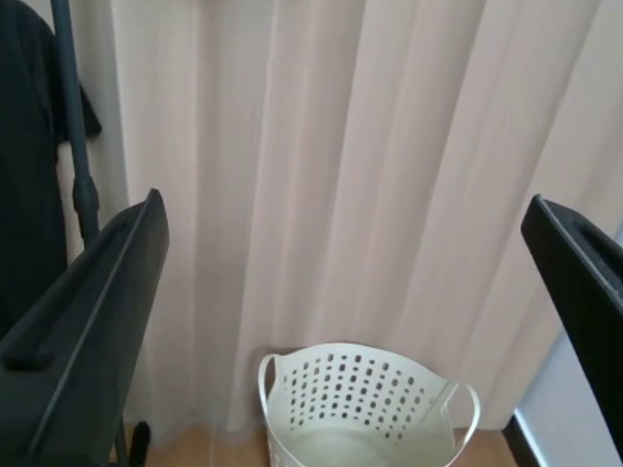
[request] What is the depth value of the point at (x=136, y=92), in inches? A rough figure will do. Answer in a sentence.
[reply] From where the picture was taken, the point at (x=136, y=92) is about 32 in away.
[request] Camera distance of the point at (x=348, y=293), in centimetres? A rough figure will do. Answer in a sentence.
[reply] Along the camera's viewing axis, the point at (x=348, y=293) is 116 cm out.
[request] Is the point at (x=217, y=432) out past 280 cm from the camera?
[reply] no
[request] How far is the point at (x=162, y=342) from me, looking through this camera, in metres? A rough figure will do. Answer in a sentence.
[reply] The range from the camera to the point at (x=162, y=342) is 1.22 m.
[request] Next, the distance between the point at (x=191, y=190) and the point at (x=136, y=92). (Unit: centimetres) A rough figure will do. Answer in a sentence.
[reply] The point at (x=191, y=190) and the point at (x=136, y=92) sit about 22 cm from each other.
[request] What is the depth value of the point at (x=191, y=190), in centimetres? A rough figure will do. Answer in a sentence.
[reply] The z-distance from the camera to the point at (x=191, y=190) is 96 cm.
